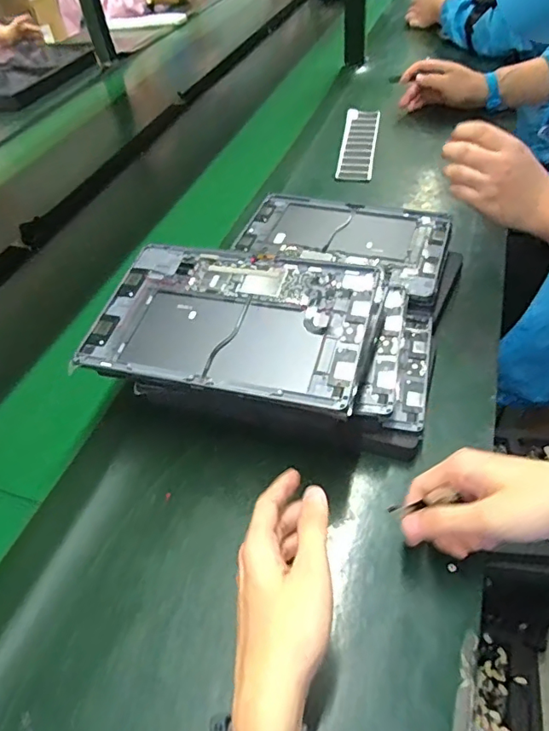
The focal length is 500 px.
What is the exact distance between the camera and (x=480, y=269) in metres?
0.666

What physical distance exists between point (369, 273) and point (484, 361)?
18.4 centimetres

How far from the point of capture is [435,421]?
0.531m

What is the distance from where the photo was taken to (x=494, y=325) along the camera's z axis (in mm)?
597

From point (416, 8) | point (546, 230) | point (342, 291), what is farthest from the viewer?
point (416, 8)

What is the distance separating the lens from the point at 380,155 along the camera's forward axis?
2.999 ft

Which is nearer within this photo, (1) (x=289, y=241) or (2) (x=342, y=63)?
(1) (x=289, y=241)

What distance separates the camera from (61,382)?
0.576 m

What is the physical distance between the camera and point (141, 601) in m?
0.406

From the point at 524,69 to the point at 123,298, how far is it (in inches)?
35.12

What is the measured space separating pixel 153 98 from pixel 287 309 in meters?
2.033

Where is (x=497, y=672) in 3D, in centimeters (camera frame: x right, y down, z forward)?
(38.8, 53.4, 87.4)

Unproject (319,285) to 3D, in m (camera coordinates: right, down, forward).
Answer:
(0.044, -0.078, 0.489)

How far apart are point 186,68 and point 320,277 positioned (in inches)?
100.28

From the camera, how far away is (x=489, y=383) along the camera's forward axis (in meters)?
0.550

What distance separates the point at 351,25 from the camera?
1129 millimetres

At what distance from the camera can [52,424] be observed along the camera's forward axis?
0.565m

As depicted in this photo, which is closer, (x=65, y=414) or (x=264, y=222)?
(x=65, y=414)

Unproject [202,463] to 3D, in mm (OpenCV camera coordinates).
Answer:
(-70, 96, 491)

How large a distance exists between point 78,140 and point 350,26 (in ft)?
2.624

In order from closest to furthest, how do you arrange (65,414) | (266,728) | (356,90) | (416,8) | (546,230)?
(266,728) → (65,414) → (546,230) → (356,90) → (416,8)

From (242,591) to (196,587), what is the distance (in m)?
0.104

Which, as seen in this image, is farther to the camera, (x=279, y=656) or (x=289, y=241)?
(x=289, y=241)
